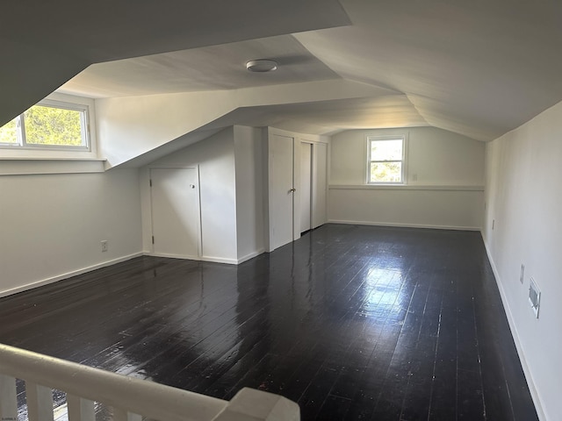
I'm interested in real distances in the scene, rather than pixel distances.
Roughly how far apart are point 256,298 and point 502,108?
2.67 m

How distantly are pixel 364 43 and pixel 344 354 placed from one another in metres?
2.02

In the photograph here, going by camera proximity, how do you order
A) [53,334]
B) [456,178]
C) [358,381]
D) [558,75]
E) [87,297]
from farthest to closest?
[456,178] > [87,297] > [53,334] > [358,381] > [558,75]

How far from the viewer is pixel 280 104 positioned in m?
4.01

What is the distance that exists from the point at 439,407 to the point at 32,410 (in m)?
2.01

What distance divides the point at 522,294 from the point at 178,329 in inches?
104

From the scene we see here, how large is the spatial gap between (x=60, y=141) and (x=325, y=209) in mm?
5450

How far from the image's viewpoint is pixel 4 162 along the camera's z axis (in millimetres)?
3795

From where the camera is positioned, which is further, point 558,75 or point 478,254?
point 478,254

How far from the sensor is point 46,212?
4262 millimetres

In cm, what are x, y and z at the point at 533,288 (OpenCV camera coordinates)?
(156, 49, 235)

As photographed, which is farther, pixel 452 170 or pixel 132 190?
pixel 452 170

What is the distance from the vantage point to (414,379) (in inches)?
93.6

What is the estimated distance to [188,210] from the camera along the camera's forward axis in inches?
212

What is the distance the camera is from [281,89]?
393cm

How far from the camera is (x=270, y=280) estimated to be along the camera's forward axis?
4434 mm

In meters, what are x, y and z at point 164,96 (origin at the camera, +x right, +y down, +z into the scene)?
(-1.39, -1.36, 4.54)

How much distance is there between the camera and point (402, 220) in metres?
7.96

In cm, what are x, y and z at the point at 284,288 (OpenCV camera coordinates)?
(4, 85, 412)

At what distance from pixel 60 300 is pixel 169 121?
2.29 meters

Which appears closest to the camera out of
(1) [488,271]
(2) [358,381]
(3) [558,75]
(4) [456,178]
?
(3) [558,75]

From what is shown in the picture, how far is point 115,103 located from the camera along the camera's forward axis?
15.8 feet

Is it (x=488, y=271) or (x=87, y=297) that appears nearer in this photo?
(x=87, y=297)
